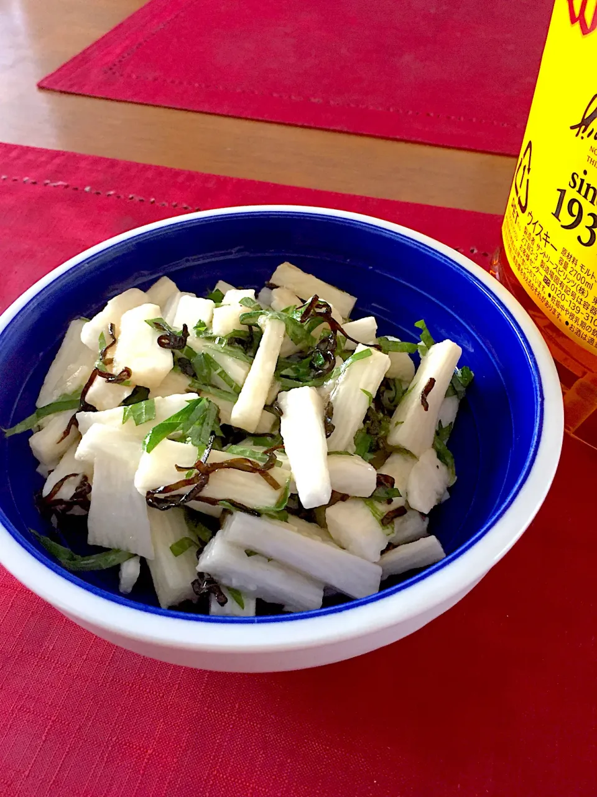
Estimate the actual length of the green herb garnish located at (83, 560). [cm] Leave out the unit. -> 2.8
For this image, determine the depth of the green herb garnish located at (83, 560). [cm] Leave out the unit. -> 24.5
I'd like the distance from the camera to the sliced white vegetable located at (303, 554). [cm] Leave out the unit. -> 23.5
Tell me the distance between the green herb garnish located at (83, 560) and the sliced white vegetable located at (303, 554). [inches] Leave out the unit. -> 2.4
